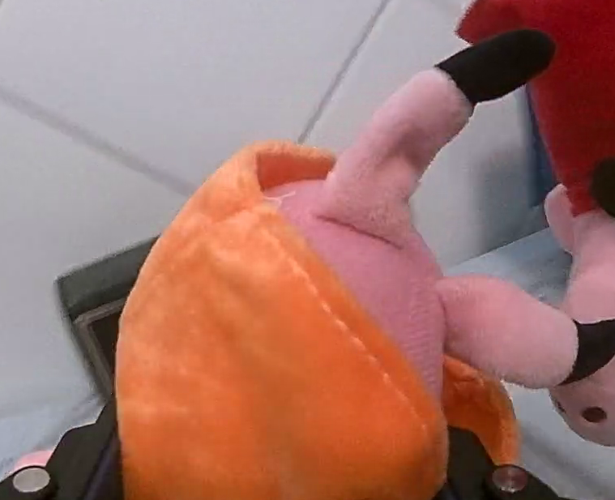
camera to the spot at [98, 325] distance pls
44 centimeters.

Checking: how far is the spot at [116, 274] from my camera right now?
48 centimeters.

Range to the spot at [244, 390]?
8 centimeters.

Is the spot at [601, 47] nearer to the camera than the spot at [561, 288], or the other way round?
The spot at [601, 47].

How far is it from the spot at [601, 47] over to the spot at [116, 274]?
46 centimeters.

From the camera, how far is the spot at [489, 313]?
11 centimeters.

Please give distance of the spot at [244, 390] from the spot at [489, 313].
6 centimeters.

